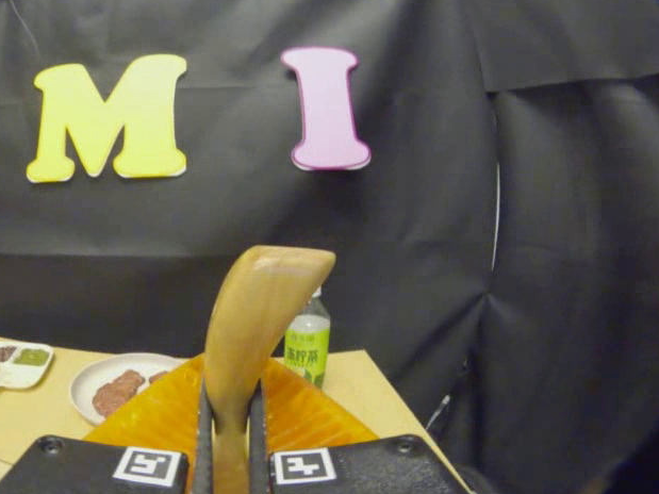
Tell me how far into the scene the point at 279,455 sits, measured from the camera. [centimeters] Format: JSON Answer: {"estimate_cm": 6.8}
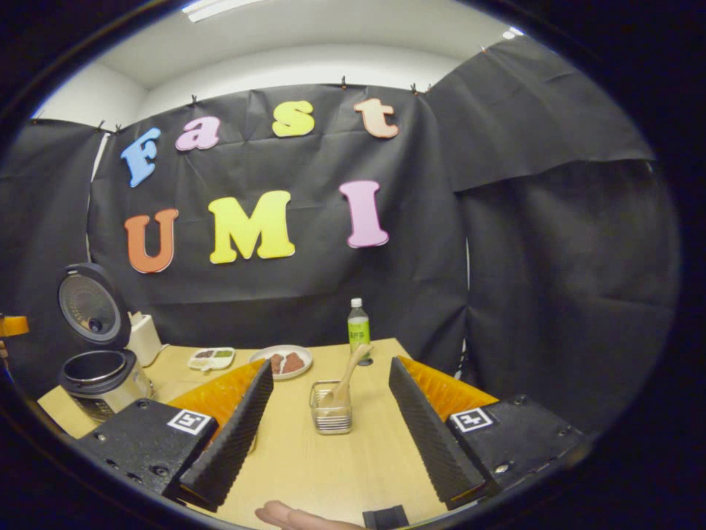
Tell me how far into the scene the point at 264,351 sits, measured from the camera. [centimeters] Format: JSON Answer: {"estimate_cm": 71.1}
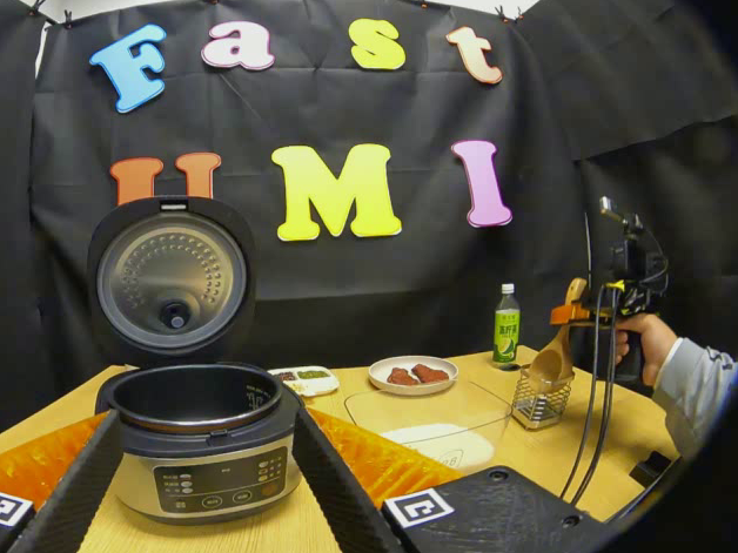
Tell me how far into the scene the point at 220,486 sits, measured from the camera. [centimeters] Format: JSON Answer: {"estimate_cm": 25.5}
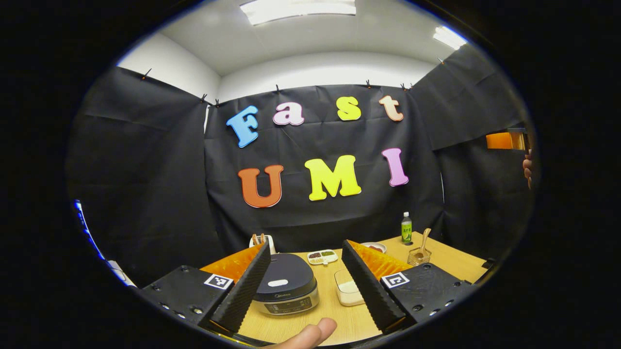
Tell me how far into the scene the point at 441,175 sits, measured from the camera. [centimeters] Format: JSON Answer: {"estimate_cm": 86.3}
